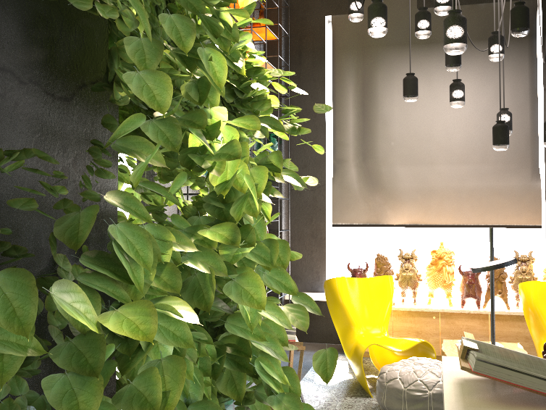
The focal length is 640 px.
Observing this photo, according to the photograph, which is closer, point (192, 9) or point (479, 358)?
point (192, 9)

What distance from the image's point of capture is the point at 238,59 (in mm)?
1341

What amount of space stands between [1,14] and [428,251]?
21.7ft

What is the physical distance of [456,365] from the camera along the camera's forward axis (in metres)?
2.84

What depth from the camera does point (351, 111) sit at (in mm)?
7168

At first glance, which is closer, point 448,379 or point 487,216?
point 448,379

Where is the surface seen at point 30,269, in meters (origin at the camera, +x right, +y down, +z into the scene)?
(-0.44, 0.12, 1.14)

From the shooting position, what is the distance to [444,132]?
22.7 feet

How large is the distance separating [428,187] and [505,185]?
779 mm

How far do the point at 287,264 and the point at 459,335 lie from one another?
5.34 m

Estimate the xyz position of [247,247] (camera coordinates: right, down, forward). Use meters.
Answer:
(-0.04, 0.07, 1.11)

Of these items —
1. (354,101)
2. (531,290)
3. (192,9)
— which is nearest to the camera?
(192,9)

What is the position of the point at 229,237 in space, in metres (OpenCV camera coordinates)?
(-0.07, 0.05, 1.01)

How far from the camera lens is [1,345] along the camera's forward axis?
0.64m

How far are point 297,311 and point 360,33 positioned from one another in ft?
20.9

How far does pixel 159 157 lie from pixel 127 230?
111mm

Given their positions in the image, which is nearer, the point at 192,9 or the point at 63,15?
the point at 63,15

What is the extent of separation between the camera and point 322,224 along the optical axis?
7.24 m

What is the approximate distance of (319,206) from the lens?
7.25 meters

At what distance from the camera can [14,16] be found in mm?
1094

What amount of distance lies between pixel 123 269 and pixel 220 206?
40 centimetres

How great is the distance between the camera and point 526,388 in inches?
89.0

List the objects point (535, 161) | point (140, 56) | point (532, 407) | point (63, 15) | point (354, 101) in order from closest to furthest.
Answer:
1. point (140, 56)
2. point (63, 15)
3. point (532, 407)
4. point (535, 161)
5. point (354, 101)
